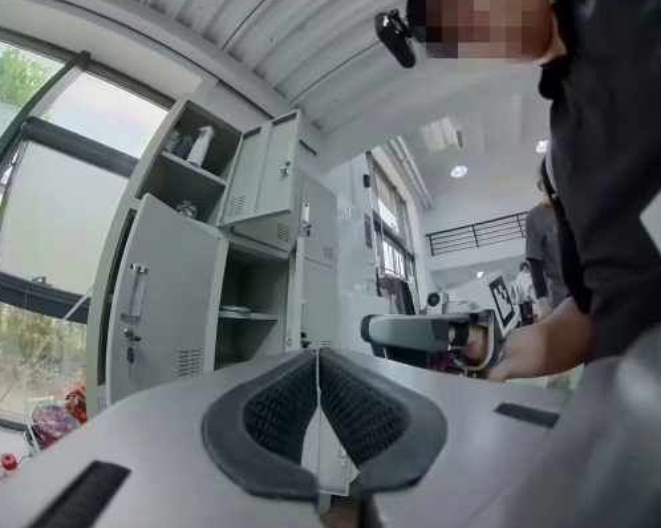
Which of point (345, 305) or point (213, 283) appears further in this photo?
point (345, 305)

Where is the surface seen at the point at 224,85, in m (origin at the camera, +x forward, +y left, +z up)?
(1.095, 0.791, 1.368)

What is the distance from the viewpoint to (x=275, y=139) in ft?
1.907

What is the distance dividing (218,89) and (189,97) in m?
0.955

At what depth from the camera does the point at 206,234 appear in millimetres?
489

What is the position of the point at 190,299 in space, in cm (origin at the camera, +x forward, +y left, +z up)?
(42.7, 34.4, -8.9)

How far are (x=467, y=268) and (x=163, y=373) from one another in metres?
7.281

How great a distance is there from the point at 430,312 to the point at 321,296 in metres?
0.696

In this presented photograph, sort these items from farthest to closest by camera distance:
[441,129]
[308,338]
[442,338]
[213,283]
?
[441,129]
[308,338]
[213,283]
[442,338]

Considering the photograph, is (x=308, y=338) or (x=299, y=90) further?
(x=299, y=90)

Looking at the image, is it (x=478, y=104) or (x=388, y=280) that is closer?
(x=478, y=104)

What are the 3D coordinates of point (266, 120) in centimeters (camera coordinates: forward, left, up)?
(141.6, 53.3, 121.9)

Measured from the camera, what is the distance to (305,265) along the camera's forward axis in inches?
33.20

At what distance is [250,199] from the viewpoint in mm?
536

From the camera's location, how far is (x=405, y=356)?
0.643ft

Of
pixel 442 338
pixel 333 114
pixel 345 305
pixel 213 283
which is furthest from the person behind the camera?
pixel 333 114

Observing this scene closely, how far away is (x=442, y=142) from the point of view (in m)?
4.215

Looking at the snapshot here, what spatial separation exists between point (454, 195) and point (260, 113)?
671.8 centimetres

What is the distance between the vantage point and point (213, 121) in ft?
1.902

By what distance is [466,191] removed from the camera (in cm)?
575.2

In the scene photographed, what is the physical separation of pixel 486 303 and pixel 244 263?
0.886 metres

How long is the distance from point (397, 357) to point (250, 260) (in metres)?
0.736

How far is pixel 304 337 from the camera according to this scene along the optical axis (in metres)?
0.776
